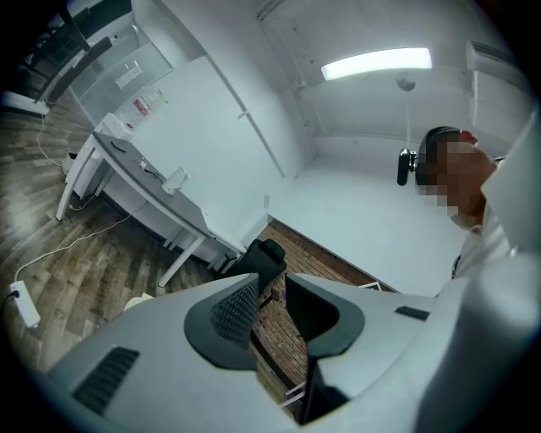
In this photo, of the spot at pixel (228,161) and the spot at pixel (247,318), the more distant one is the spot at pixel (228,161).
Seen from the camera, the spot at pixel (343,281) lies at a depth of 1.16m.
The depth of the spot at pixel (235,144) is 1.61m.
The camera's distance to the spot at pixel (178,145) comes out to 1.21m.
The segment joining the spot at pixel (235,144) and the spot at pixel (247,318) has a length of 1.89m.
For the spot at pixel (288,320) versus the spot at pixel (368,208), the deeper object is the spot at pixel (368,208).
